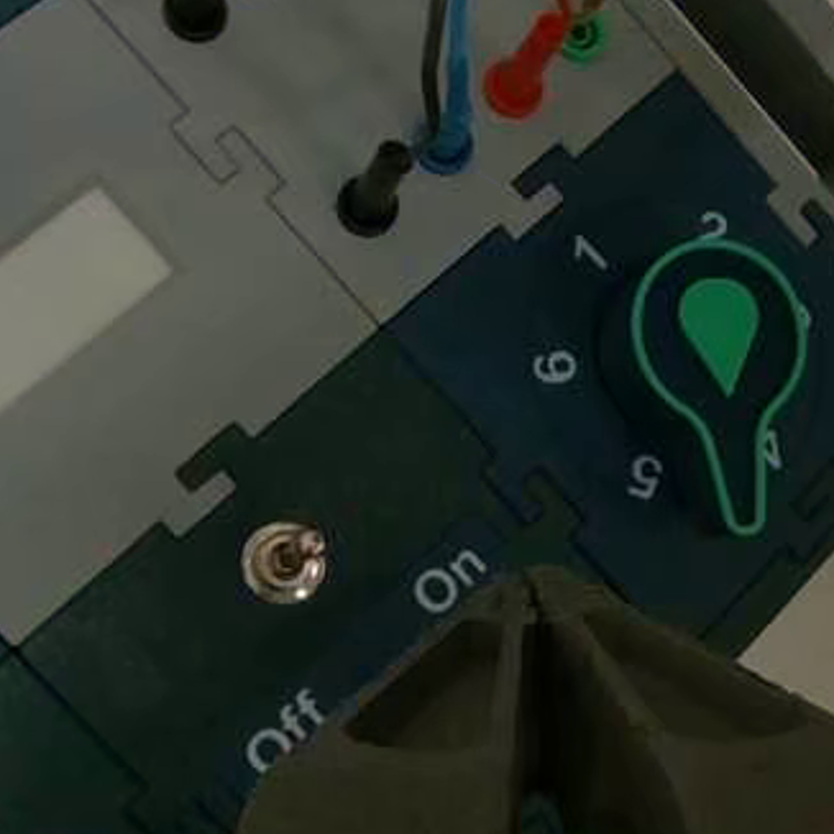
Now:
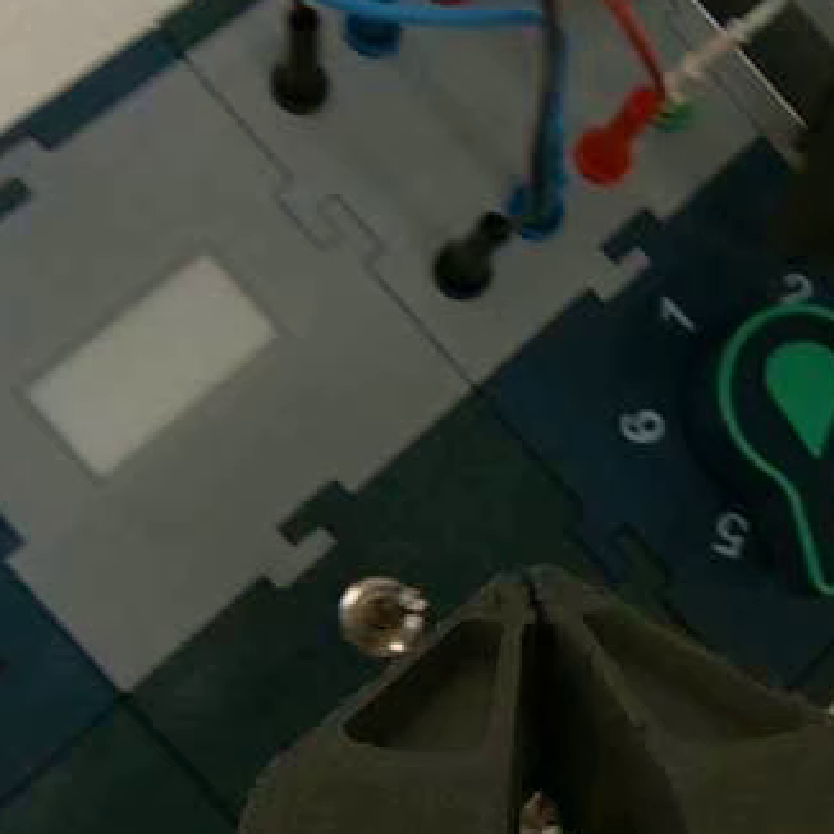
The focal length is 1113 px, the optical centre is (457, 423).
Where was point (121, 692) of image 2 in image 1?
[10, 644]
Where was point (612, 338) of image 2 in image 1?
[522, 277]
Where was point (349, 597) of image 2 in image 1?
[251, 543]
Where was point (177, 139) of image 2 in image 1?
[64, 66]
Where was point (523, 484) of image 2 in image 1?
[431, 426]
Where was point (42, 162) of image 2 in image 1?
out of view
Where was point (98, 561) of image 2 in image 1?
out of view
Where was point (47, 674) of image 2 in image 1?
out of view
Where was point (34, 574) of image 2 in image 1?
out of view
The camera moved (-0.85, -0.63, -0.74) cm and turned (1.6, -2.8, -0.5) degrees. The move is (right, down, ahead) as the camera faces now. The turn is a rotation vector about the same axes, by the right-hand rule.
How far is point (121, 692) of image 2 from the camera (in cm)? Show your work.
Same point in image 1: (10, 644)
Lens distortion: small
Corrected for the turn = (10, 644) rotated by (-1.6, 2.8, 0.5) degrees = (68, 669)
Parallax in x = 68 - 121 = -53 px
Pixels from centre = 68 - 457 = -389 px
Depth = (focal length * move right - pixels from centre * move ahead) / parallax = (1113 * (-0.85) - (-389) * (-0.74)) / (-53) = (-946.05 - 287.86) / (-53) = -1233.91 / (-53) = 23.3 cm
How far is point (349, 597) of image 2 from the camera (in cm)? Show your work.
Same point in image 1: (251, 543)
Lens distortion: small
Corrected for the turn = (251, 543) rotated by (-1.6, 2.8, 0.5) degrees = (305, 572)
Parallax in x = 305 - 349 = -44 px
Pixels from centre = 305 - 457 = -152 px
Depth = (focal length * move right - pixels from centre * move ahead) / parallax = (1113 * (-0.85) - (-152) * (-0.74)) / (-44) = (-946.05 - 112.48) / (-44) = -1058.53 / (-44) = 24.1 cm
